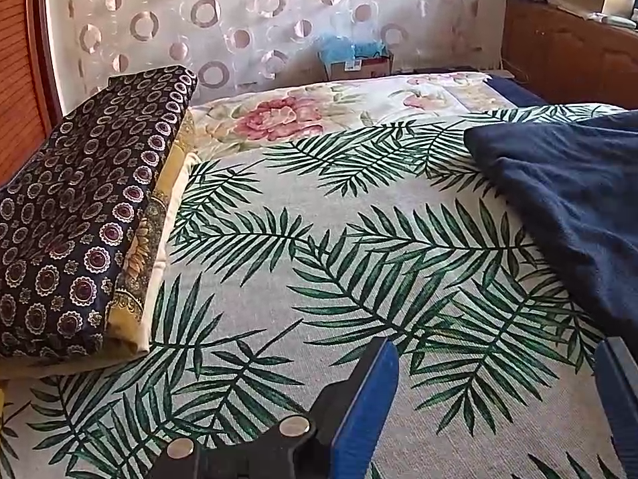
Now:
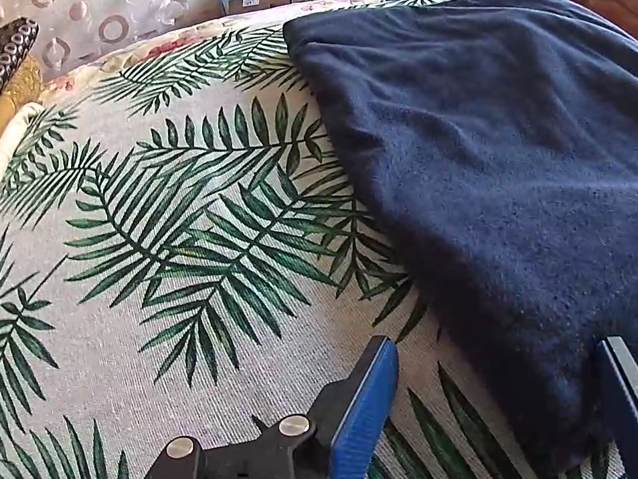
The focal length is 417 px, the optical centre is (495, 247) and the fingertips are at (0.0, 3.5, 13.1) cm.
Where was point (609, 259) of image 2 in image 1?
out of view
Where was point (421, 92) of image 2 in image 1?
[598, 213]
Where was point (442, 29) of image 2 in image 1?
[602, 152]
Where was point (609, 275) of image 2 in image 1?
out of view
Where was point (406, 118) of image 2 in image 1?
[600, 239]
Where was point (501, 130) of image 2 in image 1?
out of view
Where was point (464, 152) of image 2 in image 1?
out of view
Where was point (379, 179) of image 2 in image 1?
[600, 291]
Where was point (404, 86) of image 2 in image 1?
[584, 206]
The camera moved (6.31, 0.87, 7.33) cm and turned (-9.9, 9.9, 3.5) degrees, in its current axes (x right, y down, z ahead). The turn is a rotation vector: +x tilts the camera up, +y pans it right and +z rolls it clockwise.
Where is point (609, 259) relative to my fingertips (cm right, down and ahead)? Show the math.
Same point in image 1: out of view, so can't triangulate
Depth by eye ≈ 13.0 cm
Right of the camera = (x - centre x) × depth / focal length = (609 - 495) × 13.0 / 417 = 3.6 cm
Down from the camera = (y - centre y) × depth / focal length = (259 - 247) × 13.0 / 417 = 0.4 cm
Offset = (right, down, depth) - fingertips = (3.6, 0.4, 13.0) - (0.0, 3.5, 13.1) = (3.6, -3.1, -0.1) cm
Between the fingers? no
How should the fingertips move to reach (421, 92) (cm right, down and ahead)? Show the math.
Same point in image 1: (598, 213)
Lens distortion: too large to triangulate
Depth by eye ≈ 21.0 cm
Right of the camera ≈ -4.0 cm
Down from the camera ≈ -8.4 cm
Offset = (right, down, depth) - fingertips = (-4.0, -8.4, 21.0) - (0.0, 3.5, 13.1) = (-4.0, -11.9, 7.9) cm
Between the fingers? no
